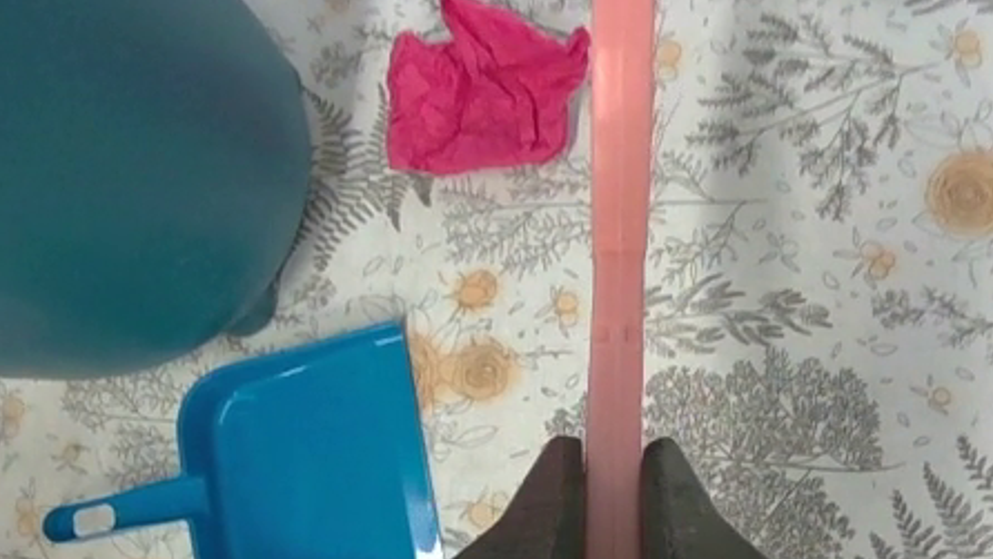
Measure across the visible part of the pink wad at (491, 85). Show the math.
True size ≈ 9.0 cm
Opposite edges: (387, 68), (572, 99)
Size in the image = sqrt((572 - 387)^2 + (99 - 68)^2) = 188 px
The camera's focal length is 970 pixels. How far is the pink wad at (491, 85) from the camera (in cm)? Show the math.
Depth = focal length * true size / size in the image = 970 * 9.0 / 188 = 46.4 cm
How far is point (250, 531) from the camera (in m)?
0.47
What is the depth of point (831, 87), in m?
0.45
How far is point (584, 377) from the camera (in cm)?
45.1
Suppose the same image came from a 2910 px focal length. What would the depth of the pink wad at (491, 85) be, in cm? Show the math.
Depth = focal length * true size / size in the image = 2910 * 9.0 / 188 = 139.3 cm
